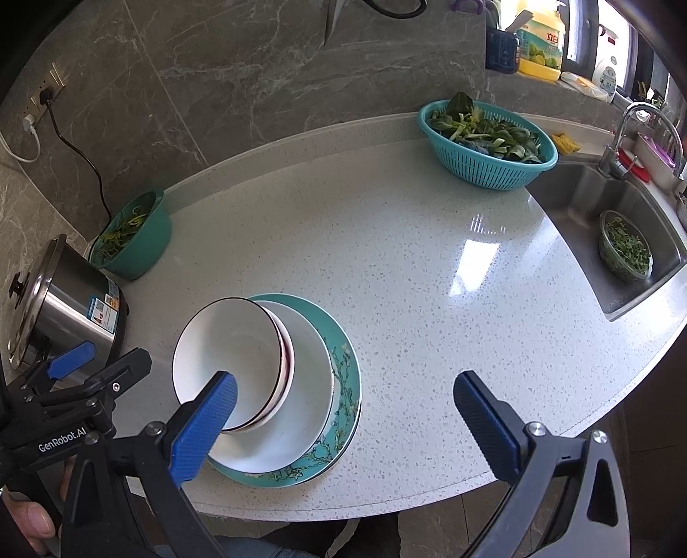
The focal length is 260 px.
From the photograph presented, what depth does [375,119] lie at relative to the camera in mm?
376

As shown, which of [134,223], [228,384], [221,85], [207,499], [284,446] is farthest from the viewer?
[134,223]

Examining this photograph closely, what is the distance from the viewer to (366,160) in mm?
394

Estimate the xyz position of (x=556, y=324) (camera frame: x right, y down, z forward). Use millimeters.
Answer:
(235, 32, 221)

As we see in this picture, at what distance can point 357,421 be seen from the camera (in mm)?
188

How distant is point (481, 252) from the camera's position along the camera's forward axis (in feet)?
0.92

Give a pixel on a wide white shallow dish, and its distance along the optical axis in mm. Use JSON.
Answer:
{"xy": [309, 386], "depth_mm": 167}

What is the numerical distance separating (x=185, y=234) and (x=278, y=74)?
30.2cm

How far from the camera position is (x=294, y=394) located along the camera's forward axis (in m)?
0.17

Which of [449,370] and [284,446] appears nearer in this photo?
[284,446]

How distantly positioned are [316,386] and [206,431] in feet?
0.31

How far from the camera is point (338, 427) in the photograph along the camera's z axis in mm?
183

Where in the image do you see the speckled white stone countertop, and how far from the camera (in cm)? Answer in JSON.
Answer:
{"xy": [429, 239], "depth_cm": 29.9}

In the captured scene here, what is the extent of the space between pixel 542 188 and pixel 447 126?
34.4 cm

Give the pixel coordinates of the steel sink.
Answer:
[601,201]

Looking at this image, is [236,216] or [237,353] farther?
[236,216]

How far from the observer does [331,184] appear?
0.37 meters

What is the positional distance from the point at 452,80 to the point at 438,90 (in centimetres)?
3.8

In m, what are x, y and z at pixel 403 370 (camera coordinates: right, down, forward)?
(0.056, 0.070, 0.237)

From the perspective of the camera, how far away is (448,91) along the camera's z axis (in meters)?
0.34
